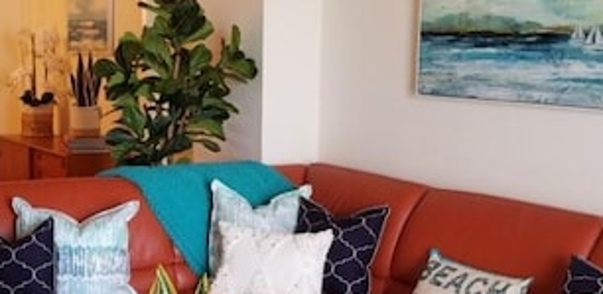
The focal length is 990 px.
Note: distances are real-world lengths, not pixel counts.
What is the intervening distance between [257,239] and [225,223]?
15 centimetres

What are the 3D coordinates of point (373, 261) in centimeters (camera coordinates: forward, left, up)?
(356, -25, -41)

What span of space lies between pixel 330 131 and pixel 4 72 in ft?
13.6

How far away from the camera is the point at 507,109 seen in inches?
140

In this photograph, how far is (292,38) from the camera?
14.4ft

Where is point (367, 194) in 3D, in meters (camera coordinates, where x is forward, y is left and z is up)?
(3.75, -0.24, -0.18)

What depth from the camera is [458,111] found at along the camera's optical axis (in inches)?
148

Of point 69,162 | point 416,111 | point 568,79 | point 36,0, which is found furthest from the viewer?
point 36,0

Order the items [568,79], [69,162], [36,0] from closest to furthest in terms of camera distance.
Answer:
1. [568,79]
2. [69,162]
3. [36,0]

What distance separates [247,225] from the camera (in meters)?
3.62

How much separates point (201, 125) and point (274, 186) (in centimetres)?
54

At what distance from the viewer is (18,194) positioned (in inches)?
133

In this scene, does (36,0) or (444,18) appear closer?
(444,18)

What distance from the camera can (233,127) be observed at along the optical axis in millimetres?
4595

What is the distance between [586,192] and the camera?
329 cm

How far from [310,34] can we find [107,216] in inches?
57.6

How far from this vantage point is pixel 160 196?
12.1ft

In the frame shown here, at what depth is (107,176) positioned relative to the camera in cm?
374

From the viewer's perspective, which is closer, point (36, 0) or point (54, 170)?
point (54, 170)

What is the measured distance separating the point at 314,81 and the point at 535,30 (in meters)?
1.30

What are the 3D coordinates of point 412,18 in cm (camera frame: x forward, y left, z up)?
(395, -43, 50)

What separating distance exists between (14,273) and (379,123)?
1.74 meters
